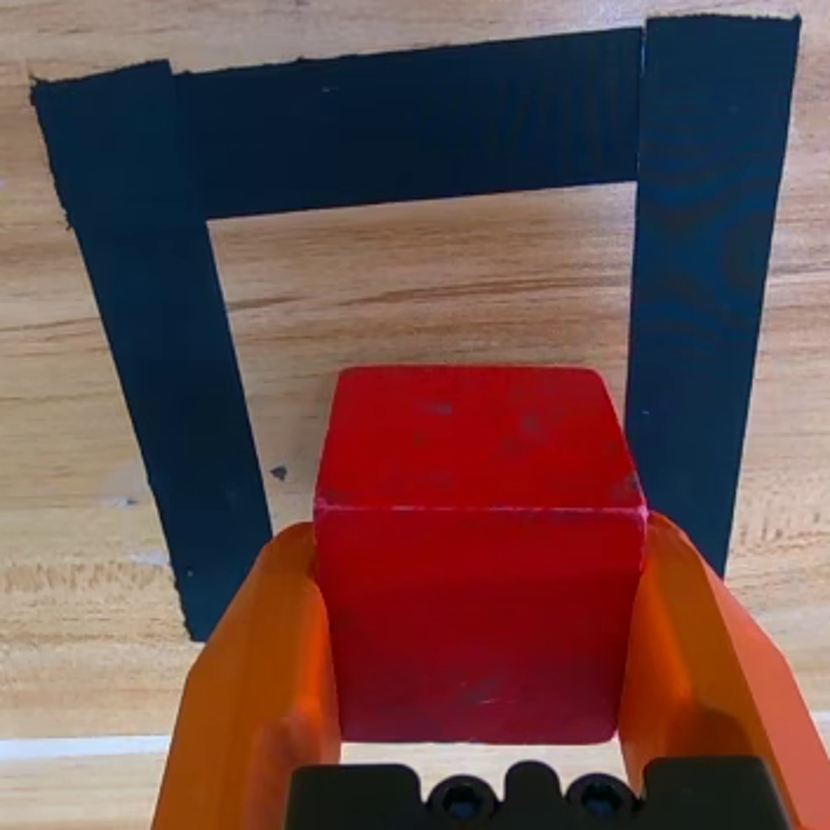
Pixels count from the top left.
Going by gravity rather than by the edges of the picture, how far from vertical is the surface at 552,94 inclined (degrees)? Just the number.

90

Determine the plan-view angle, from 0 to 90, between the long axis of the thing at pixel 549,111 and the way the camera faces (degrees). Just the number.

82

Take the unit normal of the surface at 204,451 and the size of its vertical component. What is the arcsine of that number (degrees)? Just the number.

90

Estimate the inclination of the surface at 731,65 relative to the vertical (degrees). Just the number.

89

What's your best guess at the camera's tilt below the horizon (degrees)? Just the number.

61

